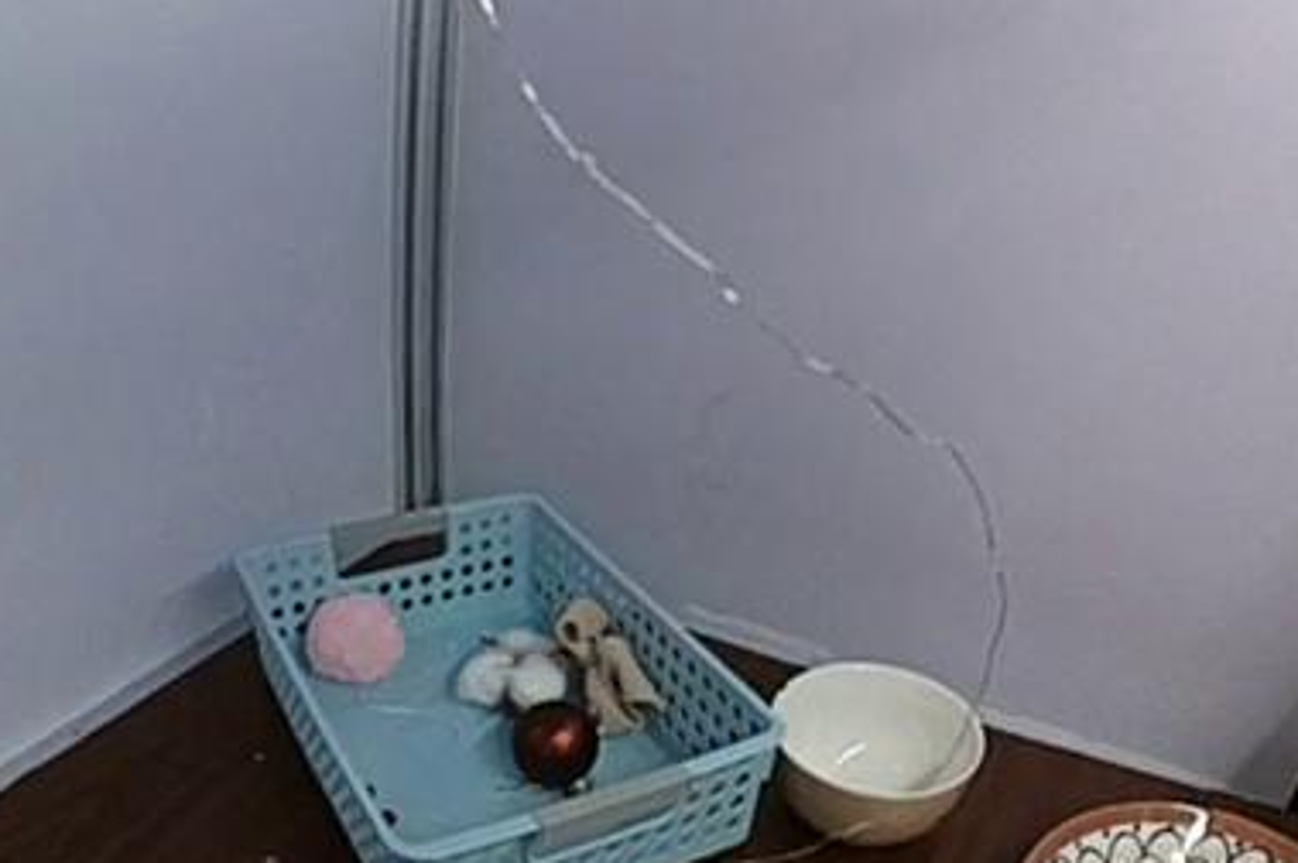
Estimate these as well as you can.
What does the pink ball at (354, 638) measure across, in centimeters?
6 centimeters
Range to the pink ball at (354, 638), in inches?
26 inches
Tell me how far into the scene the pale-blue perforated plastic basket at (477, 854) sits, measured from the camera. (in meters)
0.47 meters
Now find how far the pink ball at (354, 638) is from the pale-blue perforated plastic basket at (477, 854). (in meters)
0.24 meters
